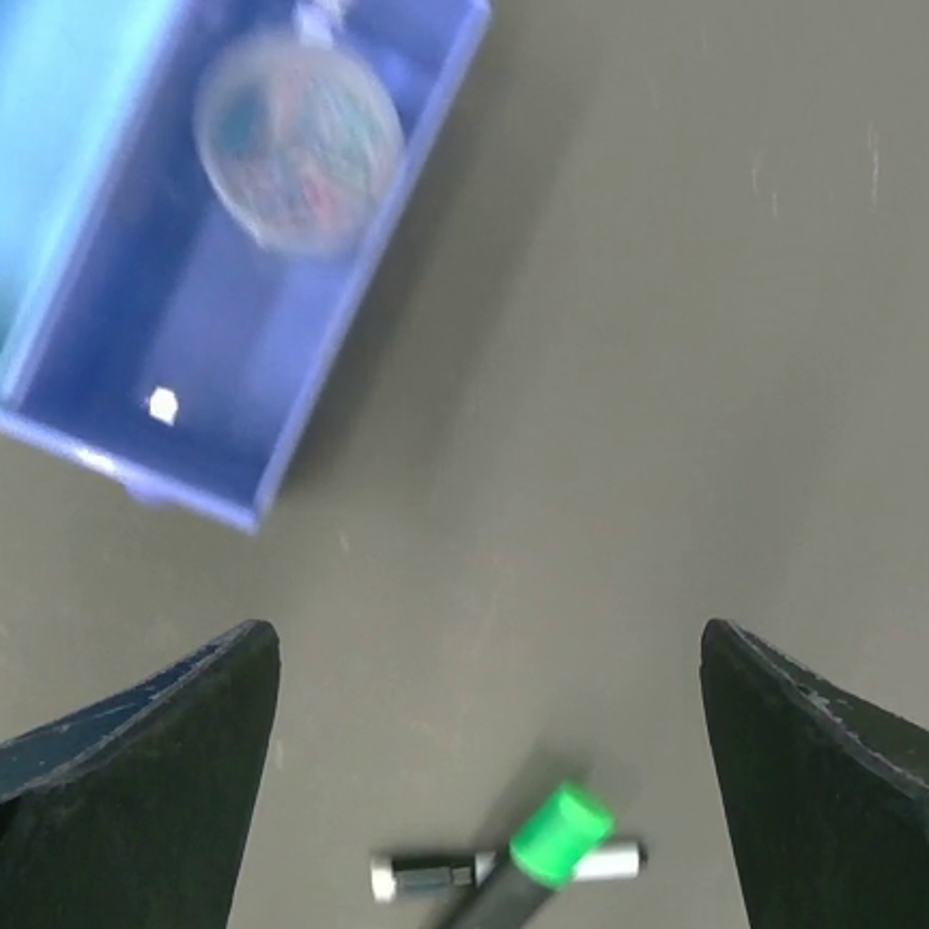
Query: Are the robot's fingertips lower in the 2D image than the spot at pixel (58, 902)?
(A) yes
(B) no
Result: B
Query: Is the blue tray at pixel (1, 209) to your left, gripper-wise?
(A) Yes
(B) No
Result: A
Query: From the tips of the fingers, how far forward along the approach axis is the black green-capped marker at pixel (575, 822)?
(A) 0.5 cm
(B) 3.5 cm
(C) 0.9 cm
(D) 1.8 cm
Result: B
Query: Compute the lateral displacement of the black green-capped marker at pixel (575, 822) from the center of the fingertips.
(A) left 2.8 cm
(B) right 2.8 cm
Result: B
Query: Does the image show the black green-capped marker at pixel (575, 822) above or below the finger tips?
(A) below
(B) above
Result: A
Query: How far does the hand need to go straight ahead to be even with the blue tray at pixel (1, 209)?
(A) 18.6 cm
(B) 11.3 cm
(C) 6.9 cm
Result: A
